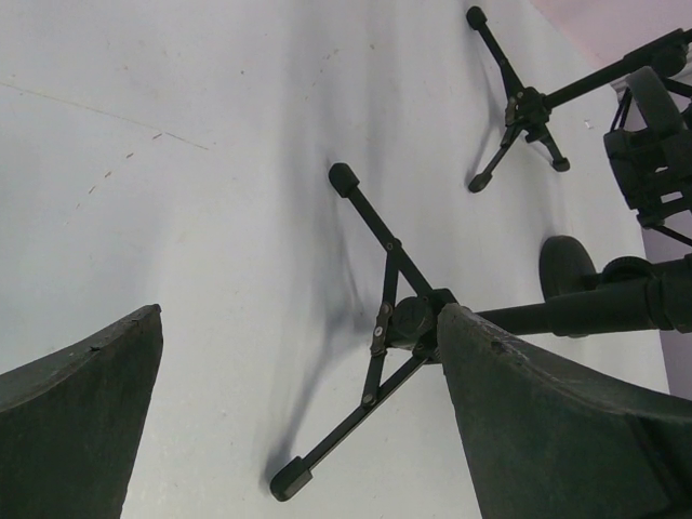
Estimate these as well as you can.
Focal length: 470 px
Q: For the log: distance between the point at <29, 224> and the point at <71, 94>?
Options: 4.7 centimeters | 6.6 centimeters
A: 6.6 centimeters
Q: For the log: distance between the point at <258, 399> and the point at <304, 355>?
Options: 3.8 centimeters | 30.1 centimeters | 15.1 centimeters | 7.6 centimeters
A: 3.8 centimeters
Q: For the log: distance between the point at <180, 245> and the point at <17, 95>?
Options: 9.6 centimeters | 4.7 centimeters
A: 9.6 centimeters
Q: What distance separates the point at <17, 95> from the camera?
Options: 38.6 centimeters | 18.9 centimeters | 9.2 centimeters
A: 18.9 centimeters
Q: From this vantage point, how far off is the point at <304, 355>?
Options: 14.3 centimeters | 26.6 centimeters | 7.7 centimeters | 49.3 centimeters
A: 26.6 centimeters
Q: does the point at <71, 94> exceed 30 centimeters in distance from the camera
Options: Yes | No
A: No
